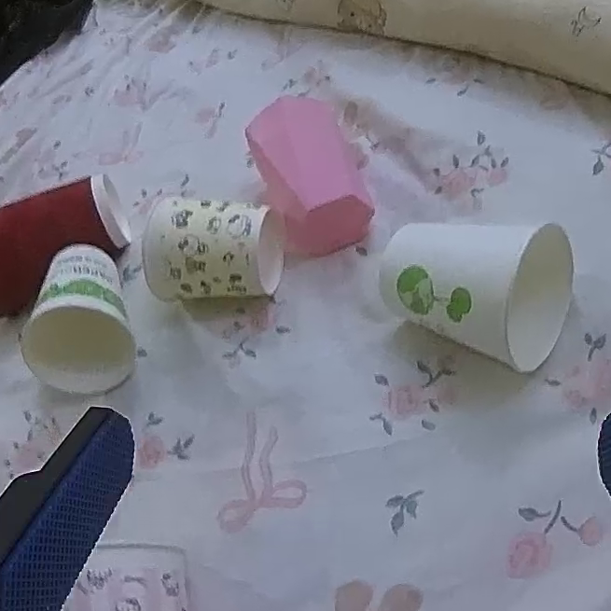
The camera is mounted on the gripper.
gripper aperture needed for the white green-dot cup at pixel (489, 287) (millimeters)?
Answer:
roughly 58 millimeters
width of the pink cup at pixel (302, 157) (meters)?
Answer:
0.060 meters or so.
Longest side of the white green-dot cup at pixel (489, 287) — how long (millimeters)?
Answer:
Probably 96 millimeters.
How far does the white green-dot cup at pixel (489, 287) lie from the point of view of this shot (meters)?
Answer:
It's 0.244 meters away.
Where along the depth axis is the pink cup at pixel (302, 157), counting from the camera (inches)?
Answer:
About 13.8 inches from the camera.
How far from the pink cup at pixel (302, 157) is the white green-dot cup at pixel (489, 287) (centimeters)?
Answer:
It's about 15.8 centimeters.
